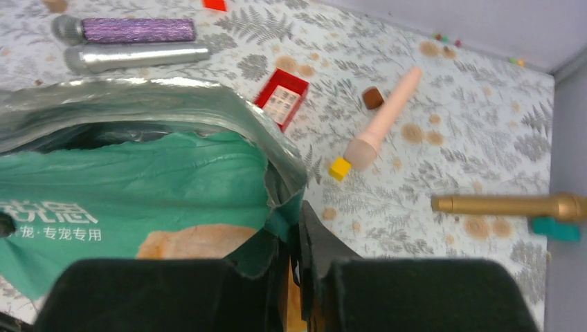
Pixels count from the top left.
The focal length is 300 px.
Order the point at <318, 259> and the point at <497, 158> by distance to the camera: which is closest?
[1] the point at <318, 259>
[2] the point at <497, 158>
Answer: 1
Looking at this photo, would you say the point at <309, 85> is nearer to the camera than the point at <3, 196>?
[1] Yes
[2] No
Answer: 2
is the point at <399, 144> closer than 0.3 m to the camera
[1] Yes
[2] No
Answer: 2
How far off is the point at <26, 42> from whoever took this picture?
[1] 0.792 m
[2] 0.545 m
Answer: 2
What's the z-distance of the point at <88, 39> from the camera?
[1] 0.844 m
[2] 0.526 m
Answer: 2
